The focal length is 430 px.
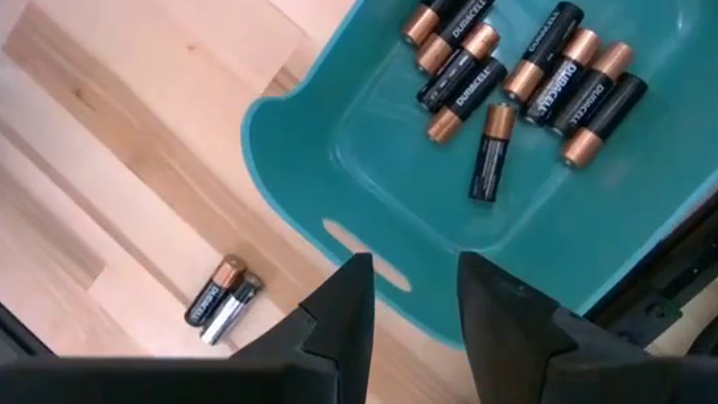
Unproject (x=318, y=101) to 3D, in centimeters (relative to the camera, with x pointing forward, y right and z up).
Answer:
(20.6, -1.9, 4.9)

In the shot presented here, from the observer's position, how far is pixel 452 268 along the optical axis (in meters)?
0.22

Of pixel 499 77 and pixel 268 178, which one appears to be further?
pixel 499 77

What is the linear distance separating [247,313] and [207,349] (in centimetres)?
3.8

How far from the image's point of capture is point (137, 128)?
263 millimetres

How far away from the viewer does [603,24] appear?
0.670 feet

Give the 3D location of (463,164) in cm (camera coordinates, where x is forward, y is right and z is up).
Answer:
(22.6, 5.6, 2.0)

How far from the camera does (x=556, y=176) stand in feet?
0.71

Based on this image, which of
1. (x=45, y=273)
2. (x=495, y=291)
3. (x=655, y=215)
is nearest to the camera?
(x=495, y=291)

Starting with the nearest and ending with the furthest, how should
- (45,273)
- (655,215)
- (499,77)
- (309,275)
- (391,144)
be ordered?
(655,215) < (499,77) < (391,144) < (309,275) < (45,273)

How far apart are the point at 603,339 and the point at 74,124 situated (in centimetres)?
30.7

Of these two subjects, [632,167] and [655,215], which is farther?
[632,167]

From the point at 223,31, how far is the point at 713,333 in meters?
0.30

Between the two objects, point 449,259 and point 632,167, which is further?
point 449,259

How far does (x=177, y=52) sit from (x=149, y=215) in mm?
101

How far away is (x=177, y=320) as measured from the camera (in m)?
0.28

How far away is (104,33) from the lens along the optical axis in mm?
259

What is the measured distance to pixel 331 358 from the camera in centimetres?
5.9

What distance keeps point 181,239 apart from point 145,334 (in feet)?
0.23

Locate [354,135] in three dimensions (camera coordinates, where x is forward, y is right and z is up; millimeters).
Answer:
(234, -2, 36)

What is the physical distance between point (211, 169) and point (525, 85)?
7.12 inches

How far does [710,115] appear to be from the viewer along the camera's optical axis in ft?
0.54

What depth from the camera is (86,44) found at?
26.2cm
